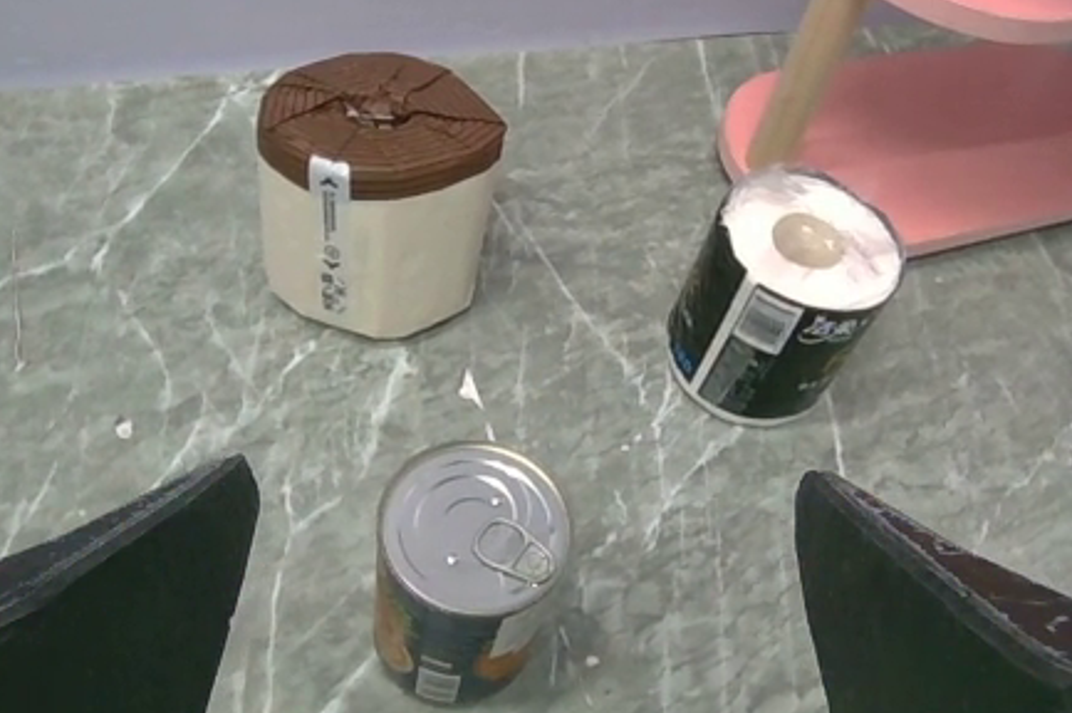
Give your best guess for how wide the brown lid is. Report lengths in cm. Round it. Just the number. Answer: 12
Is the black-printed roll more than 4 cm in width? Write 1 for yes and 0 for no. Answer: 1
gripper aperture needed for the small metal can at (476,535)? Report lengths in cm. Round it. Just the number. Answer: 7
